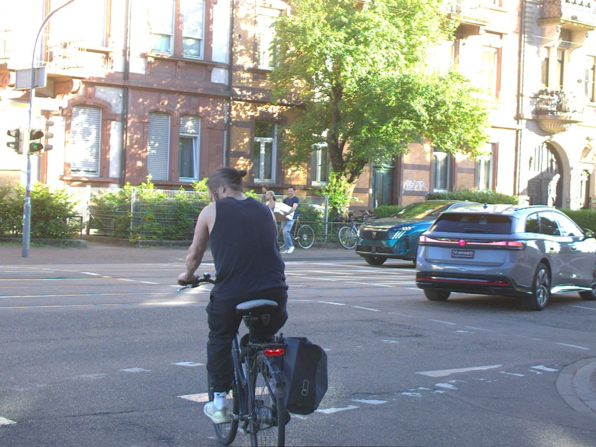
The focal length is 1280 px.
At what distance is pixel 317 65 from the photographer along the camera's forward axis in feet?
123

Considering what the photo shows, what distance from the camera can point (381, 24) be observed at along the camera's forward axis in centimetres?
3663

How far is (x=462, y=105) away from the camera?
36.6 meters

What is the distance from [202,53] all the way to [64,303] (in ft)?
77.3

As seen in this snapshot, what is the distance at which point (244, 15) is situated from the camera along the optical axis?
4029cm

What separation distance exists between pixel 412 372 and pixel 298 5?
3105 centimetres

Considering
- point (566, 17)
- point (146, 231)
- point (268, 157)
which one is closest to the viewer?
point (146, 231)

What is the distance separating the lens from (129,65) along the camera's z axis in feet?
123

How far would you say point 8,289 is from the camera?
18.4 metres

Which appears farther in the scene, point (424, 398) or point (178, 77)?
point (178, 77)

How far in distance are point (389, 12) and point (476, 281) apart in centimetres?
2055

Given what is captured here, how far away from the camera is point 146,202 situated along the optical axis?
3340 cm

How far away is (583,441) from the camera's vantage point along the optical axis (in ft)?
29.9

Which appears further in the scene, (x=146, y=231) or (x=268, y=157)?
(x=268, y=157)

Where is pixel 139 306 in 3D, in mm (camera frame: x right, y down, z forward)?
(-2049, 1062, 16492)

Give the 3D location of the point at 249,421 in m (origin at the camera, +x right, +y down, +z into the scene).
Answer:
(-0.28, 1.16, 7.50)

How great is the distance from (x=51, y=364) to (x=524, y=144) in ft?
134

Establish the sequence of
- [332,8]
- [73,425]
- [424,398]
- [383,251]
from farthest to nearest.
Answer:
[332,8] > [383,251] > [424,398] > [73,425]

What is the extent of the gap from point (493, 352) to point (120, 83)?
24970 mm

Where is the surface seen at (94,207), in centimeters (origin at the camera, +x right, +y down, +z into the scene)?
(-586, -47, 3675)

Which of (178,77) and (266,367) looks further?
(178,77)

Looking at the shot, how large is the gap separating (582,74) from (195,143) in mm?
19713

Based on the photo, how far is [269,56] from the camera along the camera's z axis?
41.1 meters
